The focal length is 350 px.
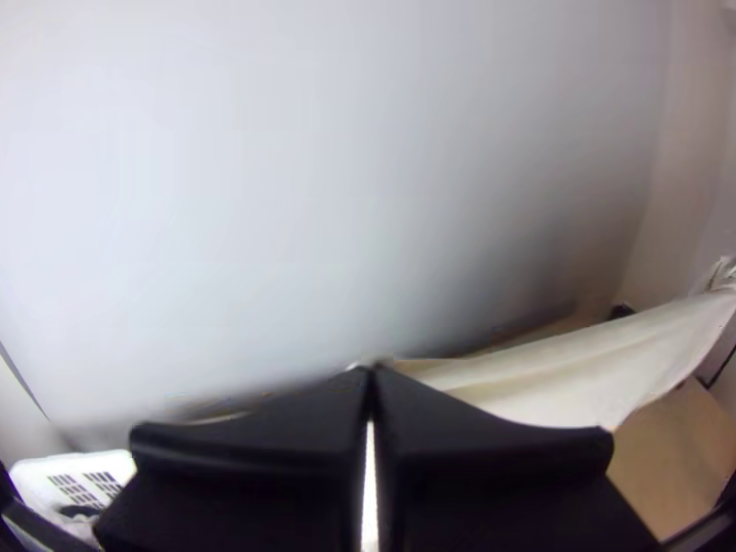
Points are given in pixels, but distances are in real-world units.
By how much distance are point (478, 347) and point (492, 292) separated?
17.0 centimetres

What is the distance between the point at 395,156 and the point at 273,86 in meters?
0.226

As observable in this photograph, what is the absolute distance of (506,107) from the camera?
570mm

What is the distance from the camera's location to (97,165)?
40.0 centimetres

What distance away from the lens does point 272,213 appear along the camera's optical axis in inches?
21.16

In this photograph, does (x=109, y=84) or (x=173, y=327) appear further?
(x=173, y=327)

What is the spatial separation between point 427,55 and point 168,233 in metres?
0.502

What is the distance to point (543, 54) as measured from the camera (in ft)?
1.751

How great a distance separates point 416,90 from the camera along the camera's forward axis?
1.667 feet

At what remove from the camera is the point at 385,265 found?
65.8 cm

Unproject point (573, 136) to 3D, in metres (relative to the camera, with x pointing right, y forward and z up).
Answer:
(0.466, 0.657, 0.319)

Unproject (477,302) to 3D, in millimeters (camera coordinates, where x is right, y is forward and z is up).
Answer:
(257, 796, -60)

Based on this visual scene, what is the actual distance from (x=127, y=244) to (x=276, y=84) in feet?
1.132

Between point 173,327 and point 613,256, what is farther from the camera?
point 613,256

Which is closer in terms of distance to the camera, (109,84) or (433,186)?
(109,84)

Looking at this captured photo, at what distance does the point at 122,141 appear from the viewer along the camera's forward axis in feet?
1.314

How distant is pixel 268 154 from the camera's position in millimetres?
490
